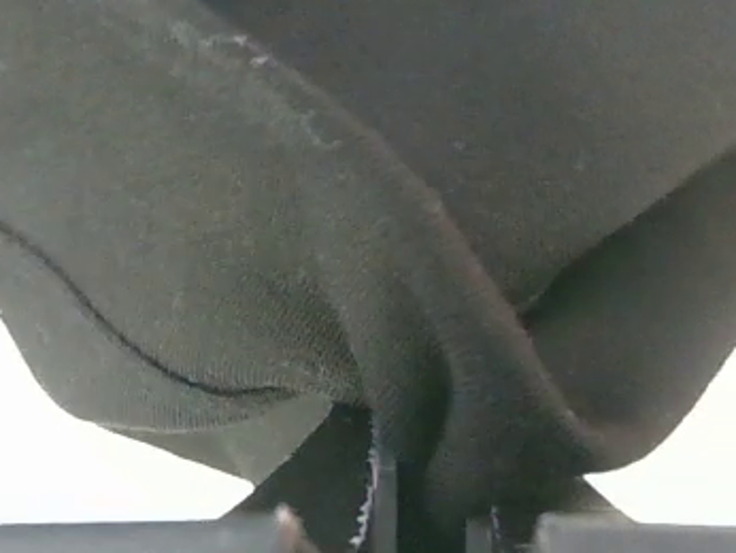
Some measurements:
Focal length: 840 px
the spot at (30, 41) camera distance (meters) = 0.136
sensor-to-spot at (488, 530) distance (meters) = 0.077
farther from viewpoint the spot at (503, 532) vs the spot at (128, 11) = spot at (128, 11)
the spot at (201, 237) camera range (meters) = 0.141
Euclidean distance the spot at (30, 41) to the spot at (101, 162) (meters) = 0.021
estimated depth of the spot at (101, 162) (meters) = 0.142
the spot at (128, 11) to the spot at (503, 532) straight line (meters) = 0.095
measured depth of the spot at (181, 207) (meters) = 0.141
